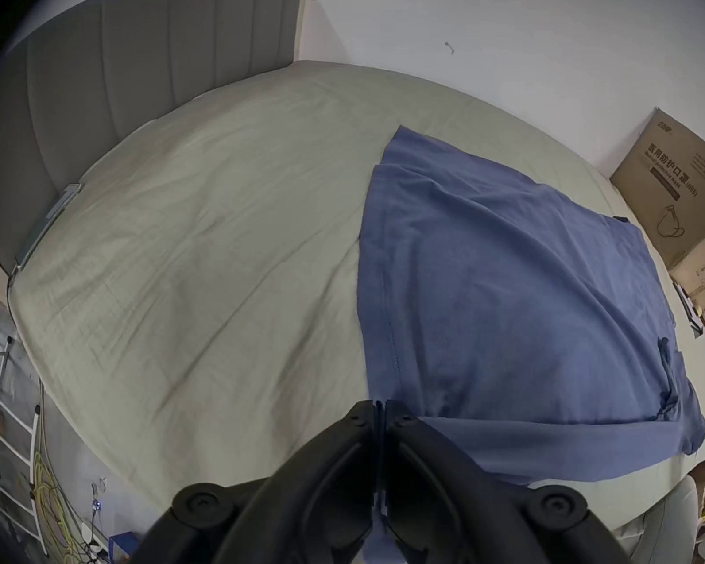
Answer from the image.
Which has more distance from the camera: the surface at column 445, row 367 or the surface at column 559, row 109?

The surface at column 559, row 109

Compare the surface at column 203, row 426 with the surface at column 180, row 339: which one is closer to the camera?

The surface at column 203, row 426

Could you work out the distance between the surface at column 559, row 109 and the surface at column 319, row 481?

1267 mm

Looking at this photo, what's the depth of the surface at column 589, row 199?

388 mm

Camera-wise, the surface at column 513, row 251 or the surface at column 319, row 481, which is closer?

The surface at column 319, row 481

